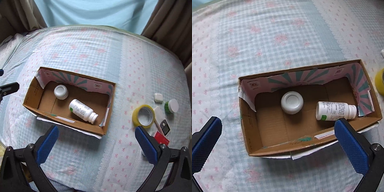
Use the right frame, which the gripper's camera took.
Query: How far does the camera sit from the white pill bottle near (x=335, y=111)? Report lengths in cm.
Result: 30.7 cm
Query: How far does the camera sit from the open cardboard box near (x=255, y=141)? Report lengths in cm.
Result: 27.9 cm
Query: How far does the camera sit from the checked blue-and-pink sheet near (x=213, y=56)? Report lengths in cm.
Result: 43.6 cm
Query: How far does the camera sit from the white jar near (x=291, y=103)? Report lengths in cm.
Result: 32.4 cm
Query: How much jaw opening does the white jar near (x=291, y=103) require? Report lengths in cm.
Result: 5.6 cm
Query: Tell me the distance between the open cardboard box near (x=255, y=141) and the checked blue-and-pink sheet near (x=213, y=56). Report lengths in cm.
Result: 32.8 cm
